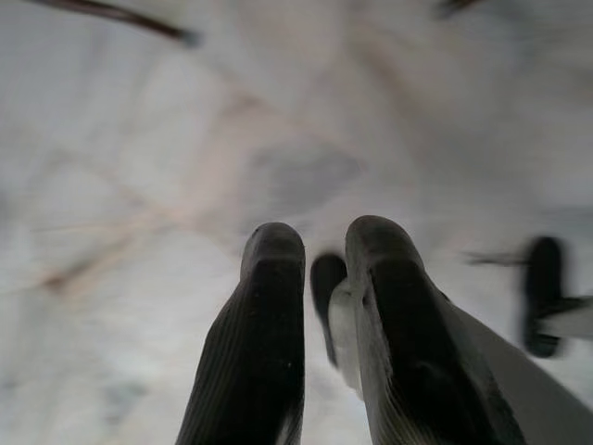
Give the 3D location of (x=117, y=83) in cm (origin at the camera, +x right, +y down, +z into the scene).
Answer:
(-35.7, -26.9, 73.7)

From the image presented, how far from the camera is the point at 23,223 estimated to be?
740mm

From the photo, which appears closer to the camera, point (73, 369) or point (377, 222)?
point (377, 222)

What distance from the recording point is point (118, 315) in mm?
705

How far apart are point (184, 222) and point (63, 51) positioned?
0.439 metres

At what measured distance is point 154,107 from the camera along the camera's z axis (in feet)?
2.374

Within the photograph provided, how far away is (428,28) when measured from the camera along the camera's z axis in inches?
27.15

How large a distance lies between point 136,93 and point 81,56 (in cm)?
14.3

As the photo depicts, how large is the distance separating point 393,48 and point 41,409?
3.157 feet

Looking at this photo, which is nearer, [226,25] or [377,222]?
[377,222]

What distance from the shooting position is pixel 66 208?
2.406 ft

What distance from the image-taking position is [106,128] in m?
0.744

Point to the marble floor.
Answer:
[186, 139]

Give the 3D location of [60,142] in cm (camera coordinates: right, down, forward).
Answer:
(-47.7, -15.7, 75.0)

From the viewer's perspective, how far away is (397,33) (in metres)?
0.687

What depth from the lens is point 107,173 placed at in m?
0.727

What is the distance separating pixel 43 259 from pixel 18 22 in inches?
18.85
